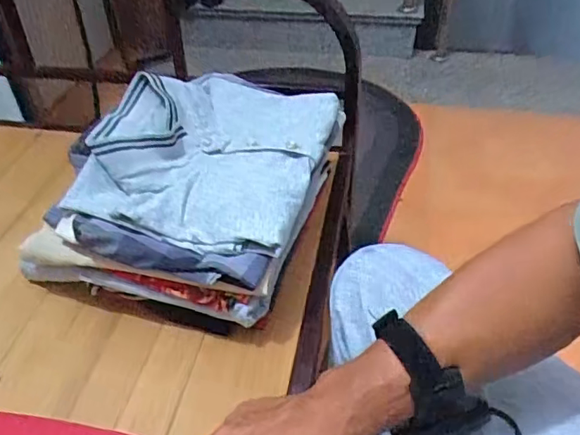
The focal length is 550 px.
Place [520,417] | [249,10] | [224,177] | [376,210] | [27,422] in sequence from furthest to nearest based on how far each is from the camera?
1. [376,210]
2. [249,10]
3. [224,177]
4. [27,422]
5. [520,417]

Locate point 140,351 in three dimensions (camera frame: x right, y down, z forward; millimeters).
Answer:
(-156, 140, 574)

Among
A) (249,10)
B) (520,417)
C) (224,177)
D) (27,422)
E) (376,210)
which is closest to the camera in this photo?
(520,417)

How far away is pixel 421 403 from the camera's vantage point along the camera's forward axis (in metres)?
0.41

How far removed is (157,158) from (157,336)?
195mm

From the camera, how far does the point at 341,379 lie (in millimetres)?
387

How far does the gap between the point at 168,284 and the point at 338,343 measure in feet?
0.63

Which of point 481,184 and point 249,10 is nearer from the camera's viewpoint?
point 249,10

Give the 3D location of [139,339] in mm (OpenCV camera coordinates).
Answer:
(-160, 130, 585)

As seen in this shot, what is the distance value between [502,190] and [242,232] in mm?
1224

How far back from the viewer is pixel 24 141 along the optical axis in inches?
34.46

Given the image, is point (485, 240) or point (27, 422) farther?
point (485, 240)

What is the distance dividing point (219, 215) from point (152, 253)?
0.07 m

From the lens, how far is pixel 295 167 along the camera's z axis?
0.59 m

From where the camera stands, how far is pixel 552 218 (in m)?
0.37

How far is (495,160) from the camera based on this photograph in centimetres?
158.4

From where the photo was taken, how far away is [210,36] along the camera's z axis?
1.08 metres

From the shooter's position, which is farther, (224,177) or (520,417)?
(224,177)

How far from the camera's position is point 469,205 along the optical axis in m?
1.56

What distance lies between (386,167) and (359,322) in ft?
3.32

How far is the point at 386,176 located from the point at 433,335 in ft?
3.99

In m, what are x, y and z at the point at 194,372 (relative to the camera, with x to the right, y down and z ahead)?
(-0.096, 0.157, 0.553)

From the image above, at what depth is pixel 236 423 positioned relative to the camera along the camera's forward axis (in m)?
0.40
